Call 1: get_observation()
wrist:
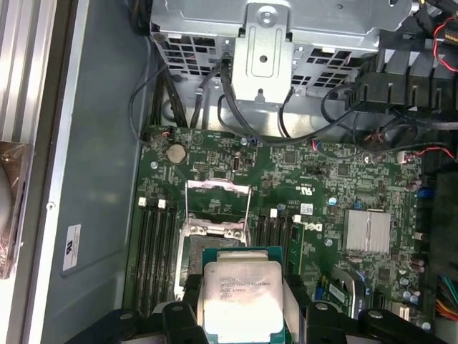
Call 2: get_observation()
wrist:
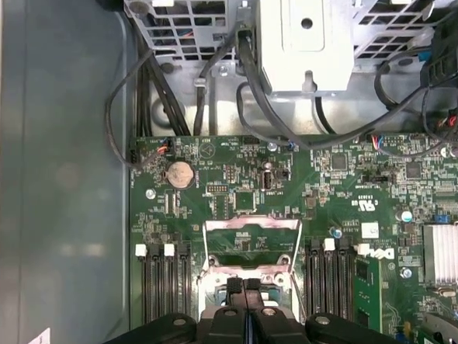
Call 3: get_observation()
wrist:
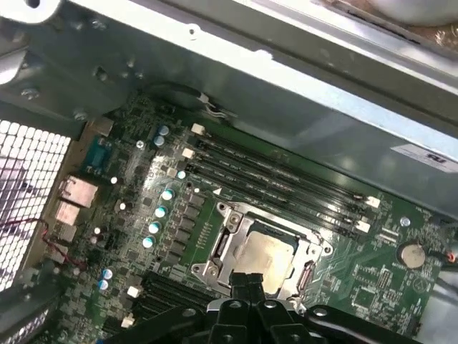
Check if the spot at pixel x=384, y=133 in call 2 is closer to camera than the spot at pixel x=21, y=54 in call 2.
no

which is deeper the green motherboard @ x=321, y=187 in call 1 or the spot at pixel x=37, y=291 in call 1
the green motherboard @ x=321, y=187 in call 1

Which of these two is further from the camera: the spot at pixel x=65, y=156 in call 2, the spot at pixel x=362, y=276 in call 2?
the spot at pixel x=362, y=276 in call 2

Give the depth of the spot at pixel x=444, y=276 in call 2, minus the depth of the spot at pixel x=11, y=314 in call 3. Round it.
0.03 m

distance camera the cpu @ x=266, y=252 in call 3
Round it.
around 0.23 m

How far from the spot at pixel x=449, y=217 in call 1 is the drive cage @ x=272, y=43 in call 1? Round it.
around 0.23 m

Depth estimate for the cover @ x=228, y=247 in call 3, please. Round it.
around 0.23 m

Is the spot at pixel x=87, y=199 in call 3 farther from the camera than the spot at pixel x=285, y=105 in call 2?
no

